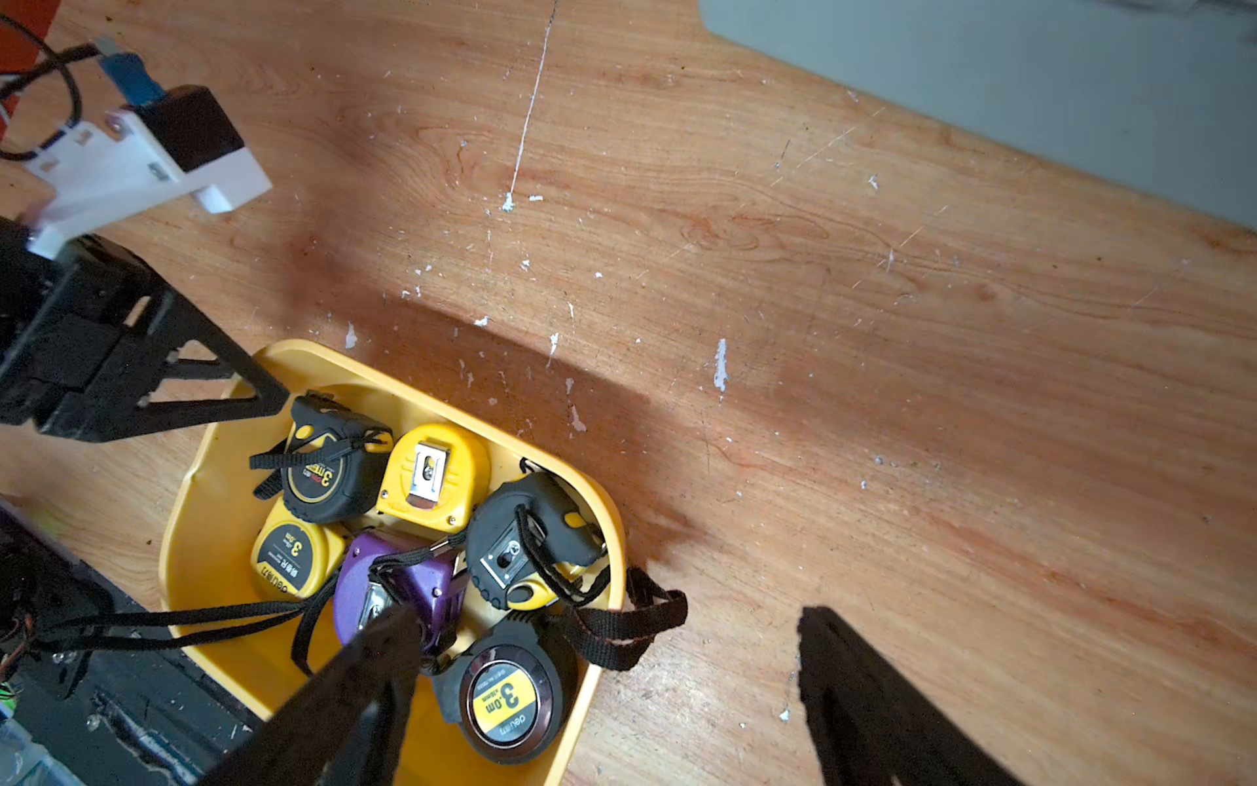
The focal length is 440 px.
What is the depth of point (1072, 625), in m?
0.201
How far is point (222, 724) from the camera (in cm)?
29.5
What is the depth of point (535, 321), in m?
0.280
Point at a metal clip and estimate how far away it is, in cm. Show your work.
Location: (429, 476)
Edge pixels: (426, 500), (433, 446)
Size in pixels = √((433 - 426)² + (500 - 446)²) = 54 px
Actual size ≈ 2.8 cm
Distance from the camera = focal length · actual size / size in pixels = 440 · 2.8 / 54 = 22.8 cm
